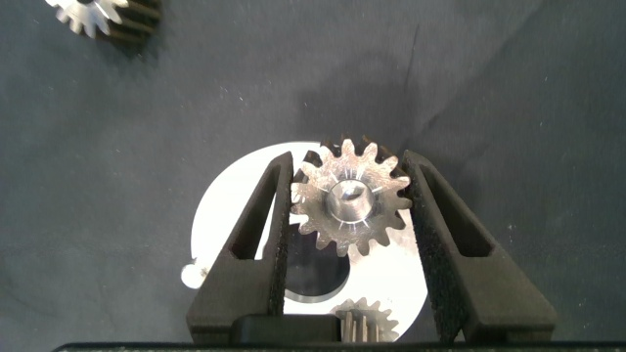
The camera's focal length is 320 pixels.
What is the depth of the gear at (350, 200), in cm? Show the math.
Physical span: about 3.7 cm
Edge pixels: (348, 139), (353, 243)
Span in pixels = sqrt((353 - 348)^2 + (243 - 139)^2) = 104 px
Depth = focal length * physical span / span in pixels = 320 * 3.7 / 104 = 11.4 cm
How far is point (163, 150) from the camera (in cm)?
18.6
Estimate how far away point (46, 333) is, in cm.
23.5
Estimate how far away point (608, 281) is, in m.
0.163
